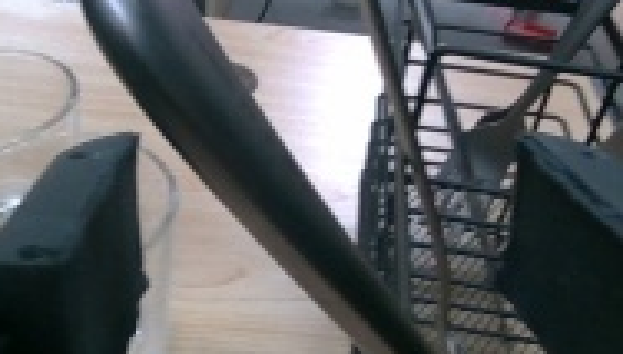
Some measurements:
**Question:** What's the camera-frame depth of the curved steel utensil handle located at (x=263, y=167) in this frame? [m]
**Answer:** I'd say 0.076 m.

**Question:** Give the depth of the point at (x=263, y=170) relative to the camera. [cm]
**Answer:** Somewhere near 7.6 cm.

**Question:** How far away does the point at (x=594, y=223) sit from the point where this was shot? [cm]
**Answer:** Estimated at 8.2 cm.

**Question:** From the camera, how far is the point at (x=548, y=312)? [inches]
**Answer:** Around 3.7 in.

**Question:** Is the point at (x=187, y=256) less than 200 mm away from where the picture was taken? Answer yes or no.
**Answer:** No

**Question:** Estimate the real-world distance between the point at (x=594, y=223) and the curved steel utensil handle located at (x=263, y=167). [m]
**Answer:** It's about 0.038 m.

